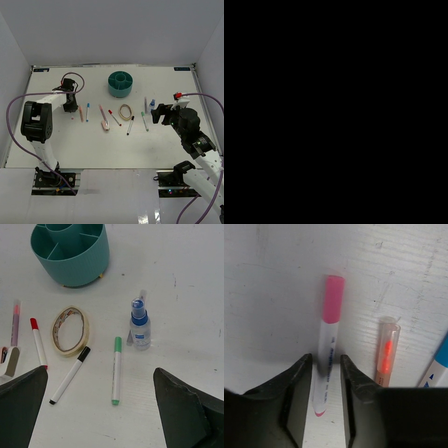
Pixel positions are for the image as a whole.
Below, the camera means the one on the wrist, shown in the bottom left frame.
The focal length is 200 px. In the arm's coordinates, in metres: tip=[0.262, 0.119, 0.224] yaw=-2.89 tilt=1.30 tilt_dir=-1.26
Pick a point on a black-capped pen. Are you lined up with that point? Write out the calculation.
Black-capped pen: at (69, 375)
Where the gripper would land if it went straight down: (129, 408)
Offset right in the picture ~ -0.108 m
Offset up in the picture ~ 0.060 m
Picture right, in the arm's axes = (cos(yaw), sin(yaw)) = (cos(-2.89), sin(-2.89)) = (-0.969, -0.249)
Picture up, in the arm's axes = (-sin(yaw), cos(yaw)) = (0.249, -0.969)
Move = offset right * picture right + offset up * picture up = -0.108 * (-0.969, -0.249) + 0.060 * (0.249, -0.969) = (0.120, -0.031) m
Goal = tip + move = (0.262, 0.119) + (0.120, -0.031) = (0.382, 0.088) m
Length of the move = sqrt(0.120**2 + (-0.031)**2) = 0.124 m
Lined up (within 0.02 m)? 0.124 >= 0.02, so no
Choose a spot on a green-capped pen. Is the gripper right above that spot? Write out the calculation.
Green-capped pen: at (117, 370)
Where the gripper would land if it went straight down: (129, 408)
Offset right in the picture ~ -0.020 m
Offset up in the picture ~ 0.064 m
Picture right, in the arm's axes = (cos(yaw), sin(yaw)) = (cos(-2.89), sin(-2.89)) = (-0.969, -0.249)
Picture up, in the arm's axes = (-sin(yaw), cos(yaw)) = (0.249, -0.969)
Move = offset right * picture right + offset up * picture up = -0.020 * (-0.969, -0.249) + 0.064 * (0.249, -0.969) = (0.035, -0.057) m
Goal = tip + move = (0.262, 0.119) + (0.035, -0.057) = (0.297, 0.062) m
Length of the move = sqrt(0.035**2 + (-0.057)**2) = 0.067 m
Lined up (within 0.02 m)? 0.067 >= 0.02, so no
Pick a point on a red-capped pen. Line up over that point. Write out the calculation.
Red-capped pen: at (39, 342)
Where the gripper would land if it went straight down: (129, 408)
Offset right in the picture ~ -0.180 m
Offset up in the picture ~ 0.131 m
Picture right, in the arm's axes = (cos(yaw), sin(yaw)) = (cos(-2.89), sin(-2.89)) = (-0.969, -0.249)
Picture up, in the arm's axes = (-sin(yaw), cos(yaw)) = (0.249, -0.969)
Move = offset right * picture right + offset up * picture up = -0.180 * (-0.969, -0.249) + 0.131 * (0.249, -0.969) = (0.207, -0.082) m
Goal = tip + move = (0.262, 0.119) + (0.207, -0.082) = (0.469, 0.037) m
Length of the move = sqrt(0.207**2 + (-0.082)**2) = 0.223 m
Already lined up (within 0.02 m)? 0.223 >= 0.02, so no
